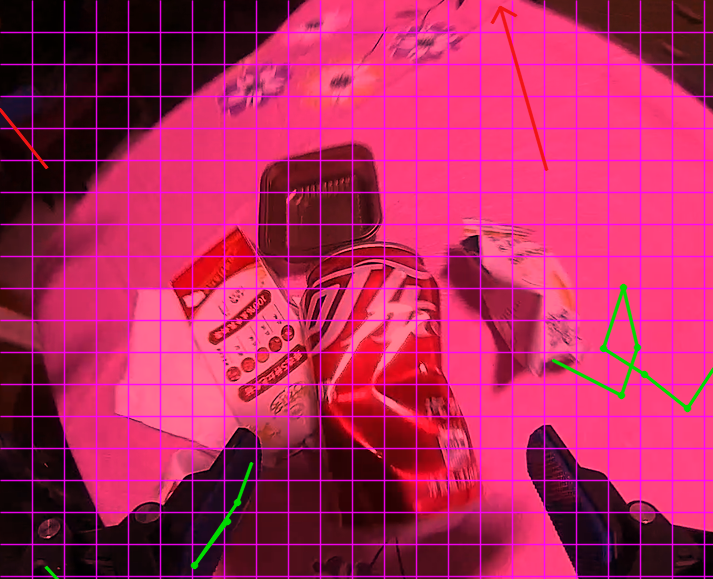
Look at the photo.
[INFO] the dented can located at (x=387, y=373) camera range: 13 centimetres
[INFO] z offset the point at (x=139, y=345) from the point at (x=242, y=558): 6 centimetres
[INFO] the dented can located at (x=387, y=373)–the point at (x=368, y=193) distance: 12 centimetres
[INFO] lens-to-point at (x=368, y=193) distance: 21 centimetres
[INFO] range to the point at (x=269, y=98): 30 centimetres
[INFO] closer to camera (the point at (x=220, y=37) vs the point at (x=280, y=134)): the point at (x=280, y=134)
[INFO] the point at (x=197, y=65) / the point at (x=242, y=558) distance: 169 centimetres
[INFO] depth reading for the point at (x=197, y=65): 131 centimetres
